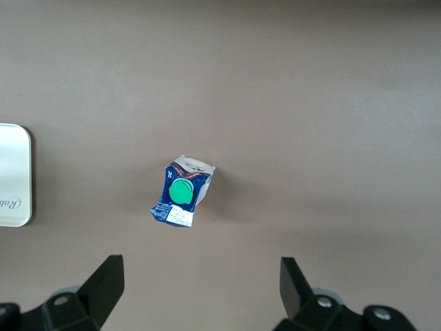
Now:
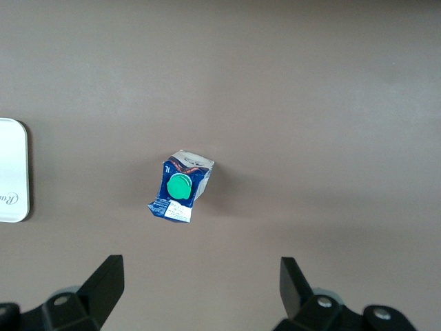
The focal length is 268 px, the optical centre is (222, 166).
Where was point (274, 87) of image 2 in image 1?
[274, 94]
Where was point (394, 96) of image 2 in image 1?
[392, 102]
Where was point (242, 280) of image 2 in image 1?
[243, 285]
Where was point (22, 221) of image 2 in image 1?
[24, 225]
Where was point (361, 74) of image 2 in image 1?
[360, 81]
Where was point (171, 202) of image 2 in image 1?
[173, 207]
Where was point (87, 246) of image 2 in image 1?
[89, 251]
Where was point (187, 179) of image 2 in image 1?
[188, 184]
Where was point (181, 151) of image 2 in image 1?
[183, 156]
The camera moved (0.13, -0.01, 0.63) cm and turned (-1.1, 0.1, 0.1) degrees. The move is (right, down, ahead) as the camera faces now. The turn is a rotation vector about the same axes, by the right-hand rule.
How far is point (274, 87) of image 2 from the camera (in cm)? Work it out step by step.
In image 1: (274, 94)
Lens distortion: small
With the camera's turn undone = (274, 94) rotated by (1.1, -0.1, -0.1) degrees = (274, 88)
Disparity in y = 88 - 87 = 1 px, too small to triangulate
Depth by eye: about 52.5 cm
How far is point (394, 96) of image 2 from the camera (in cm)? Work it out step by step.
In image 1: (392, 102)
Lens distortion: small
With the camera's turn undone = (392, 102) rotated by (1.1, -0.1, -0.1) degrees = (392, 96)
Disparity in x = 392 - 394 = -2 px, too small to triangulate
Depth by eye: about 52.0 cm
